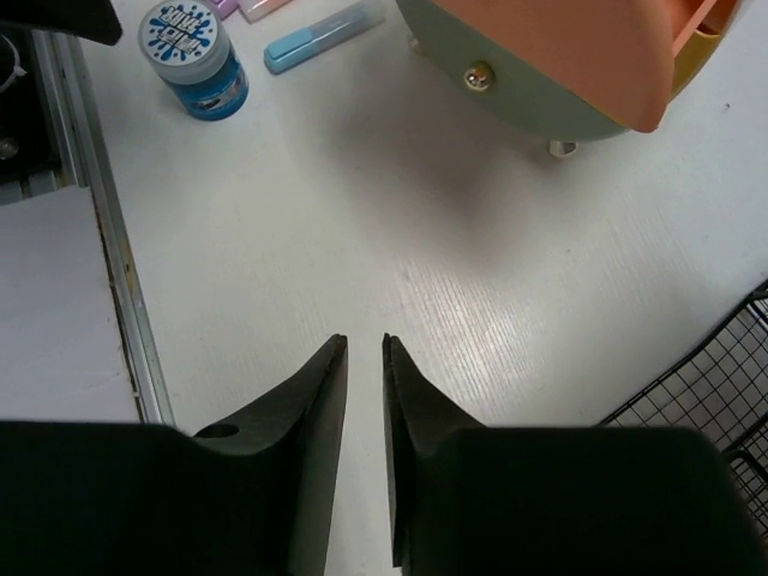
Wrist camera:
Left/right offset of the pale blue highlighter with respect to the end effector, in cm? Reply in plain English.
6.8 cm to the left, approximately.

What is the forward (approach-axis) distance from the jaw tips to the pale blue highlighter, in cm? Reply in plain English.
35.0 cm forward.

